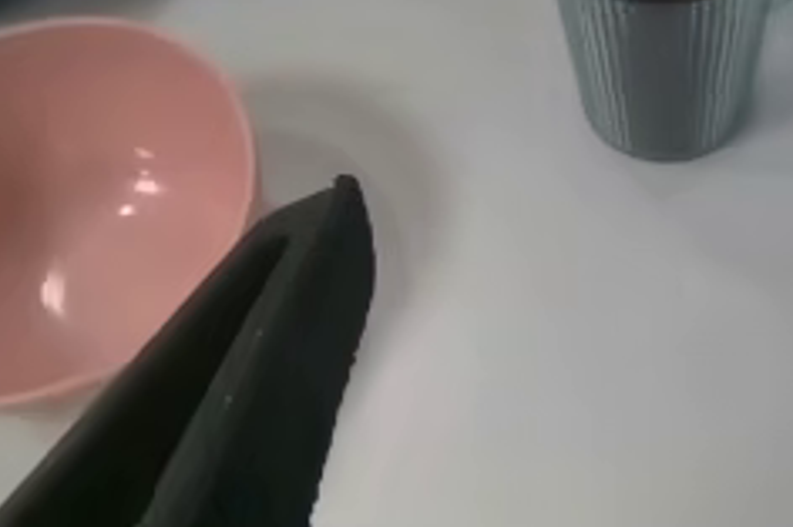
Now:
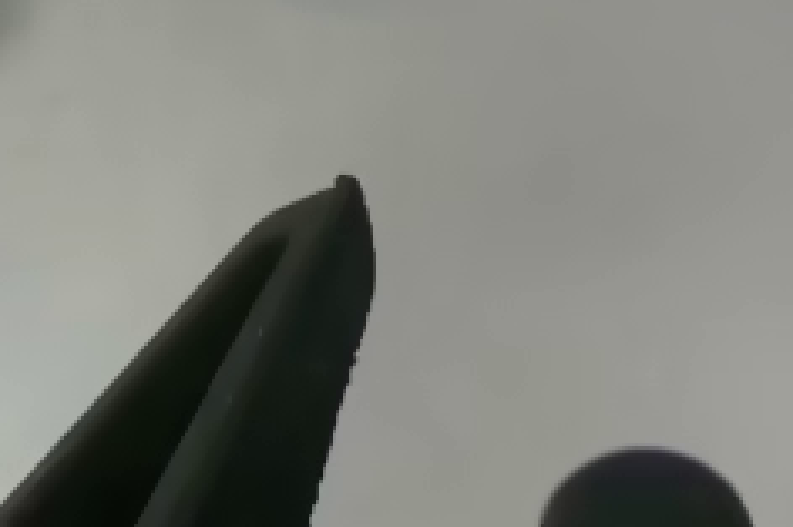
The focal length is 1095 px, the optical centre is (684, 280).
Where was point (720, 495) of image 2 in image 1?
out of view
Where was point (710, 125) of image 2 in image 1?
out of view
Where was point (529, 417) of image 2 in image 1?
out of view
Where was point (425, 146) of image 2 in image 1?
out of view
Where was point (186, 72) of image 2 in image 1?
[587, 353]
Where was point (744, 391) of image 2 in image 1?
out of view
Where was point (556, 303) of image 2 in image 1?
out of view
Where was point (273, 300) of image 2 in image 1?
on the gripper
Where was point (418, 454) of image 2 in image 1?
out of view
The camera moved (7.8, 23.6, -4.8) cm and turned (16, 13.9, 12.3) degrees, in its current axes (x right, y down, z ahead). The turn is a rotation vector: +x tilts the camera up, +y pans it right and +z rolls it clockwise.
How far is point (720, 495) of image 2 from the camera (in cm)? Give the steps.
Match in image 1: out of view, so can't triangulate
Depth by eye ≈ 31.3 cm
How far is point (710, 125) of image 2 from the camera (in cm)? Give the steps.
Match in image 1: out of view, so can't triangulate
Depth by eye ≈ 42.6 cm
